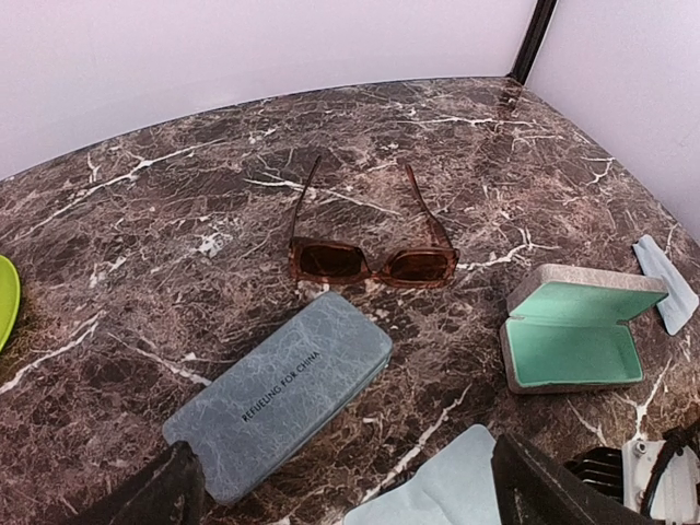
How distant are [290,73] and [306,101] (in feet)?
0.203

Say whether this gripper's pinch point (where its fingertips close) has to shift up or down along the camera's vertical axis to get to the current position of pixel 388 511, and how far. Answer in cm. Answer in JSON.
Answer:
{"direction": "down", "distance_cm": 11.0}

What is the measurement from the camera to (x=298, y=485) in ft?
0.719

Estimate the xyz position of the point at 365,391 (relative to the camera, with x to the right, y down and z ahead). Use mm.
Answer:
(18, 94, 267)

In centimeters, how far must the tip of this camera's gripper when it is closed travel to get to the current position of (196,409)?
15.4

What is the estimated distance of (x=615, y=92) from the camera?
0.567 metres

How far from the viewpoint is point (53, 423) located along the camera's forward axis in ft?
0.693

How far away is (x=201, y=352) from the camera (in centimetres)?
26.9

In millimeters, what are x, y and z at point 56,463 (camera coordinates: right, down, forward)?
(-210, 147, 194)

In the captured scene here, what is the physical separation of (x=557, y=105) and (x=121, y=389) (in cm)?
93.2

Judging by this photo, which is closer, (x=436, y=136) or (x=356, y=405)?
(x=356, y=405)

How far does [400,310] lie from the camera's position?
0.313 metres

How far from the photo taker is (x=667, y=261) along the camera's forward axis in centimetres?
39.9

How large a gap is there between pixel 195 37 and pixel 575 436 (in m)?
0.612

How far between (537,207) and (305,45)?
40.1cm

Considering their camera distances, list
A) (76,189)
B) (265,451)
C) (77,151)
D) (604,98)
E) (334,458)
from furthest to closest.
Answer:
1. (604,98)
2. (77,151)
3. (76,189)
4. (334,458)
5. (265,451)

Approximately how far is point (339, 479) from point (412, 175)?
1.059ft

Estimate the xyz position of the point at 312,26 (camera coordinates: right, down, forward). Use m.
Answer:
(-0.042, -0.349, 0.477)

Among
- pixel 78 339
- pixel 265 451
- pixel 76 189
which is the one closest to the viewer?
pixel 265 451

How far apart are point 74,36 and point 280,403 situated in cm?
47.3

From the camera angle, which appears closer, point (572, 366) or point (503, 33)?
point (572, 366)

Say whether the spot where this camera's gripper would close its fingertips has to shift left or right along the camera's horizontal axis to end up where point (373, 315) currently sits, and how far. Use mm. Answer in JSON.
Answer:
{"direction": "right", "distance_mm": 24}

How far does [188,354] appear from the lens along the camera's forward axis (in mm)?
267

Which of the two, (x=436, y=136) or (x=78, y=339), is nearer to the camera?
(x=78, y=339)

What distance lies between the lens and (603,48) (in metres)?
0.548

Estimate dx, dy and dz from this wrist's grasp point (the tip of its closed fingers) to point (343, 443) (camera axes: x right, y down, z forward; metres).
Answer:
(0.000, 0.070, 0.148)

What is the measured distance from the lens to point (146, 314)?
28.2 cm
